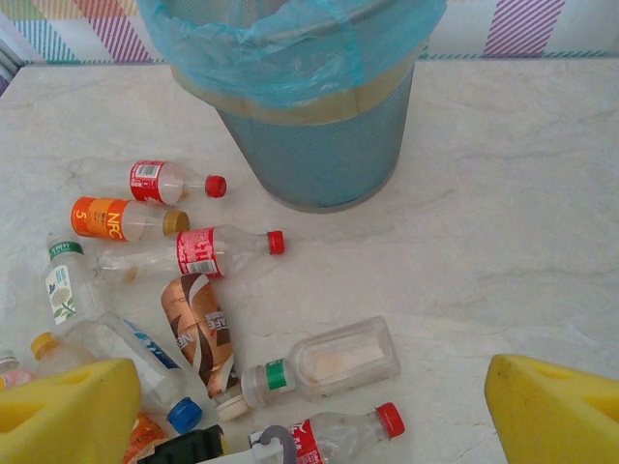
Which direction, left or right, aligns the end effector with the red cap near (x=390, y=416)? Reply in plain English.
To bring the tool in line with the red cap near (x=390, y=416), nudge it right.

How much approach distance remains between the fingertips and the red cap near (x=390, y=416)? Reply in plain English.
Measured along the approach axis, the fingertips are short of the red cap near (x=390, y=416) by 18.4 cm.

how about the red cap near (x=390, y=416), up or down from the tool axis in the gripper cam? Reply in plain English.
To face the red cap near (x=390, y=416) head-on, the arm should shift in its camera frame down.

